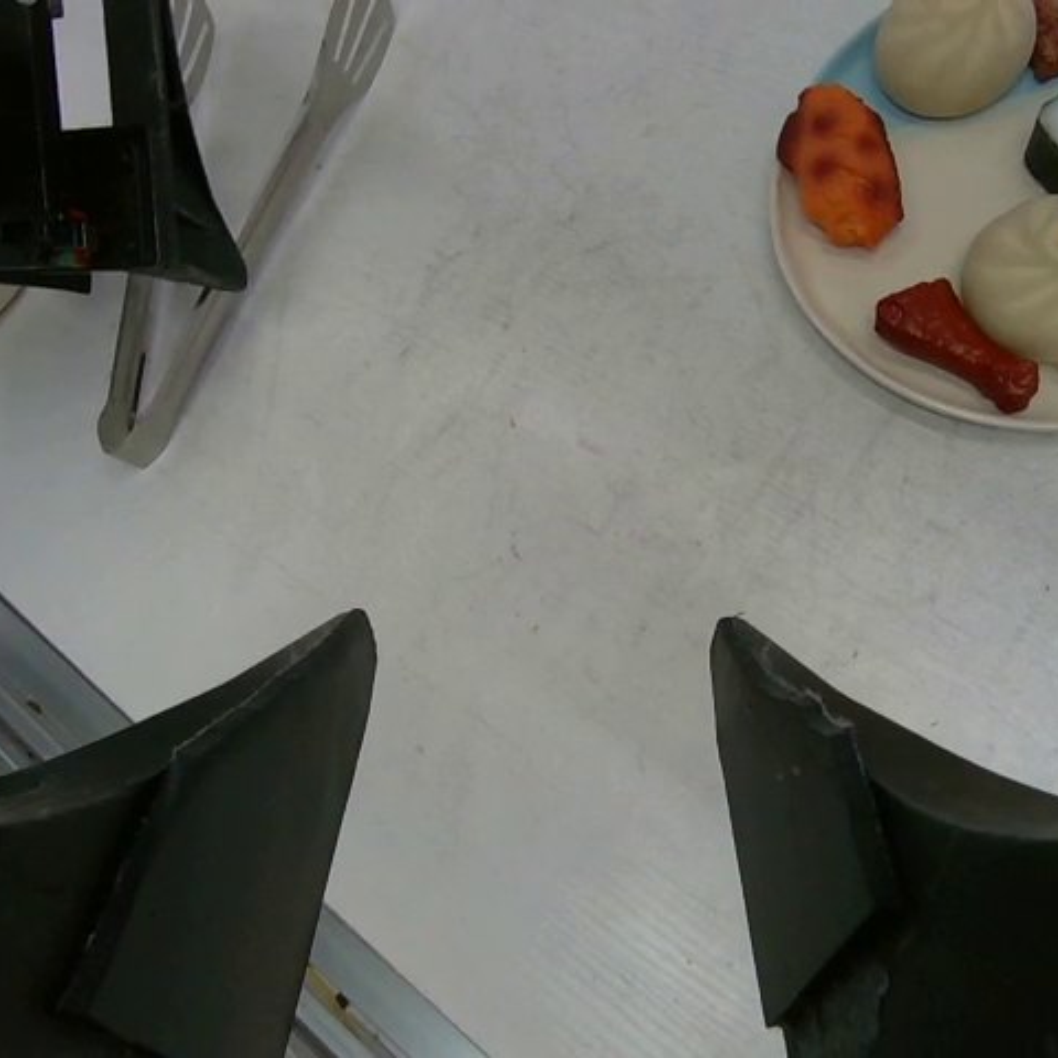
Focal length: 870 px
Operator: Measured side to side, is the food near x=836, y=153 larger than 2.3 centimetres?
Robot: Yes
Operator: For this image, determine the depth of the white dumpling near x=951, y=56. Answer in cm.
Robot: 32.6 centimetres
